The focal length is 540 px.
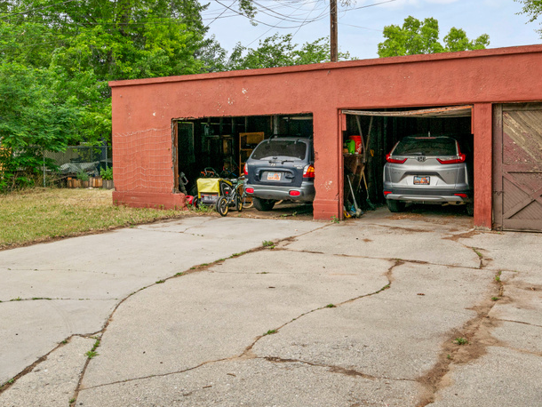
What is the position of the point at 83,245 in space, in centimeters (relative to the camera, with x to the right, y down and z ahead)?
(-294, 64, 884)

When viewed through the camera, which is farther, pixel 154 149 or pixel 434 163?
pixel 154 149

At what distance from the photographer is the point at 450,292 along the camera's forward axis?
5.64 metres

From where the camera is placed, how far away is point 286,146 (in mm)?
11601

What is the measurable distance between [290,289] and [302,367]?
2102 millimetres

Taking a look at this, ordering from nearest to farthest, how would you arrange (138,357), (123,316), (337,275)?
(138,357)
(123,316)
(337,275)

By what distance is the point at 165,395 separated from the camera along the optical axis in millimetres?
3480

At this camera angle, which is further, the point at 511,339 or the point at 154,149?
the point at 154,149

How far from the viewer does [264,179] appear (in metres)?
11.6

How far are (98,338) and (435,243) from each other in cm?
554

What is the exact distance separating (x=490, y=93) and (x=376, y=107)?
2149 mm

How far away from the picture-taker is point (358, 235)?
927 centimetres

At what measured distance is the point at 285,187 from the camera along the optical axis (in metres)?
11.4

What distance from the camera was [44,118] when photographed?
1791 cm

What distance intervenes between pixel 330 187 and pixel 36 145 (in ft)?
38.4

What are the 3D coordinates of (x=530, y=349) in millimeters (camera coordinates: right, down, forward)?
(1944, 1088, 3992)

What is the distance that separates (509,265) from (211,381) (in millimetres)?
4723

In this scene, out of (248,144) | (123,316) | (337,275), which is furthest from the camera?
(248,144)

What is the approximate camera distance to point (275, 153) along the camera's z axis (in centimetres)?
1162

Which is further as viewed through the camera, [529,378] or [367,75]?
[367,75]

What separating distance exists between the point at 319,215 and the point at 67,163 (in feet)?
48.7

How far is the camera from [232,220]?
11.3m

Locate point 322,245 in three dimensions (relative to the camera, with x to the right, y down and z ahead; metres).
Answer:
(0.81, 0.64, 8.43)
